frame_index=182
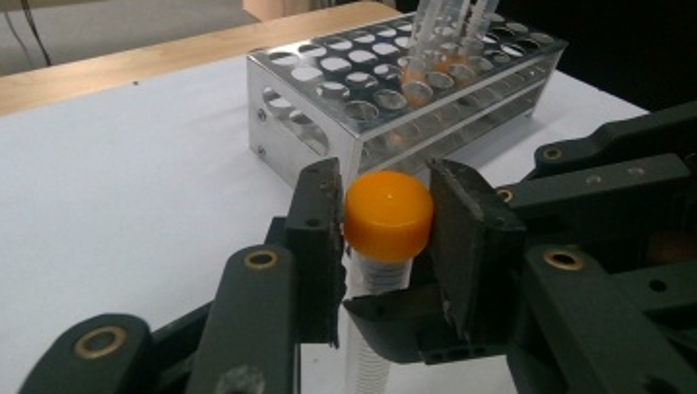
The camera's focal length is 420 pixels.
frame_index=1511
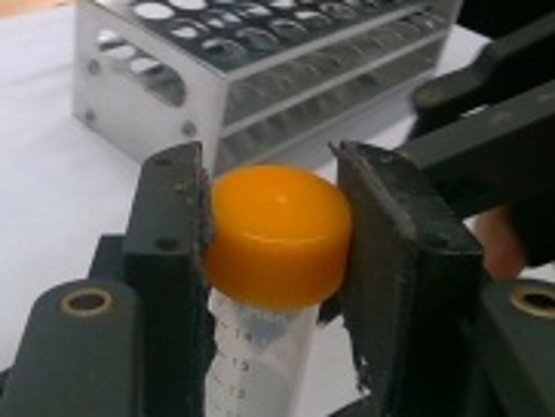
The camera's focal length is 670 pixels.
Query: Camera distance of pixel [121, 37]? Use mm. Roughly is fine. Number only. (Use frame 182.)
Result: 1822
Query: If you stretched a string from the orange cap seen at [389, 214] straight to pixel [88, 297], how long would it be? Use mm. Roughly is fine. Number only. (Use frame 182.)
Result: 191
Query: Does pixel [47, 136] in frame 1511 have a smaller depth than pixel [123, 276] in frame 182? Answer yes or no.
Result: No.
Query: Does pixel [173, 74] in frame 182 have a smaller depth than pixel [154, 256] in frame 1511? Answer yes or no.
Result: No.
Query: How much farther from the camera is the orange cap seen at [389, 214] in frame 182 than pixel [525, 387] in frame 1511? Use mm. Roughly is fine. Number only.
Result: 23
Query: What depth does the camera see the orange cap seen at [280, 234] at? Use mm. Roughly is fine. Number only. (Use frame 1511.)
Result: 97
